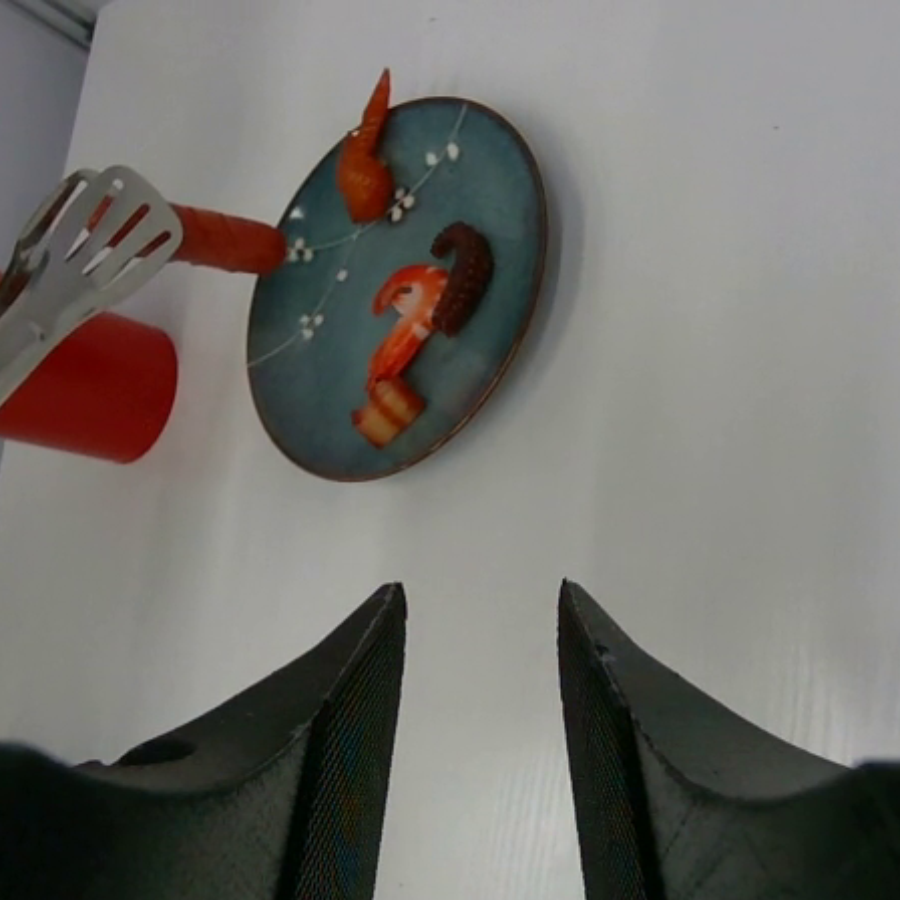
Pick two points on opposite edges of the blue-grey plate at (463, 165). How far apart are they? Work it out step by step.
Actual size ≈ 20.8 cm
Edges: (327, 476), (469, 100)
Size in the image = √((469 - 327)² + (476 - 100)²) = 402 px
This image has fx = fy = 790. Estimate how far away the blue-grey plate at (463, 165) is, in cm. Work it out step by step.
Distance = focal length · actual size / size in the image = 790 · 20.8 / 402 = 40.9 cm
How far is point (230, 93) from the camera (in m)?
0.58
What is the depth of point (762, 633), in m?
0.30
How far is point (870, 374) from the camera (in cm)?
29.1
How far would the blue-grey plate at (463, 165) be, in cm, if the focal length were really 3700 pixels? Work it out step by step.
Distance = focal length · actual size / size in the image = 3700 · 20.8 / 402 = 191.4 cm
